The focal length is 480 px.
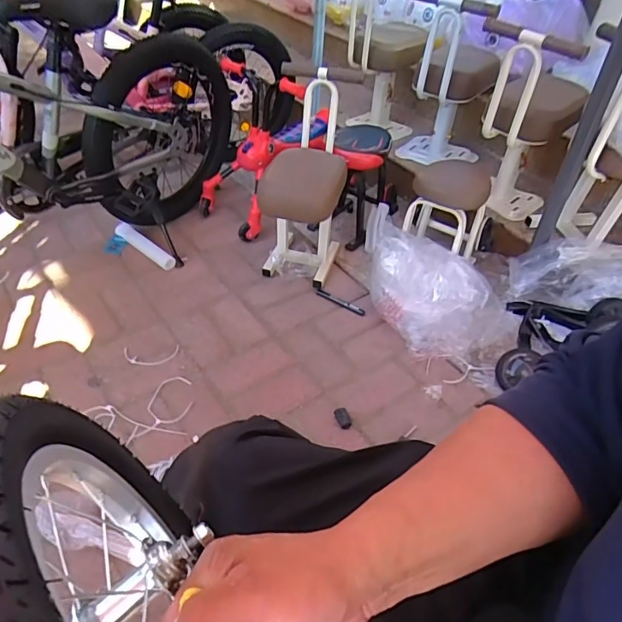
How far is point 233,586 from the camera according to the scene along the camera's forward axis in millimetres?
256

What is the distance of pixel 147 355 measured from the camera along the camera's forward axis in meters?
1.094

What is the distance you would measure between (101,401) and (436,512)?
2.821ft

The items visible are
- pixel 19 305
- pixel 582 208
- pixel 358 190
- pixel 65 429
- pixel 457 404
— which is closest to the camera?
pixel 65 429

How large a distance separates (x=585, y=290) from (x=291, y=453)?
97.9 centimetres

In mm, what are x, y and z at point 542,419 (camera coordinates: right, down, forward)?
(161, 76, 346)

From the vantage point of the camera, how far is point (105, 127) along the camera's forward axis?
1.156m

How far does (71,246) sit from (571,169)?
1319 mm

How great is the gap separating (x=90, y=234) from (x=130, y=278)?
0.240m

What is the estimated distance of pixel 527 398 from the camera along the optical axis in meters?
0.357

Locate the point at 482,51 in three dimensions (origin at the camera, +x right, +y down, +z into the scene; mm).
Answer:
(476, -720, 1395)

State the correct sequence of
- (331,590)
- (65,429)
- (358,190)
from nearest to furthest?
(331,590), (65,429), (358,190)

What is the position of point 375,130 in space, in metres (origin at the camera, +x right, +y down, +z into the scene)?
(0.181, -0.514, 1.410)

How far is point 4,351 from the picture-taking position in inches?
42.06

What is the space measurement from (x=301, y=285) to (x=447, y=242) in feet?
1.471

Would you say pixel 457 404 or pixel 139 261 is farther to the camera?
pixel 139 261

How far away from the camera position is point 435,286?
115.7cm

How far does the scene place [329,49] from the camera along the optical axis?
2.080 meters

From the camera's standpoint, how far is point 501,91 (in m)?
1.140

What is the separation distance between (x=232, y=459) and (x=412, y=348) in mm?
739

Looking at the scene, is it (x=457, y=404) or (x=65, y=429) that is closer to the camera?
(x=65, y=429)

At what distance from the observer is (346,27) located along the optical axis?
1931 millimetres

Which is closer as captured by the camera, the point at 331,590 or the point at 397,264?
the point at 331,590
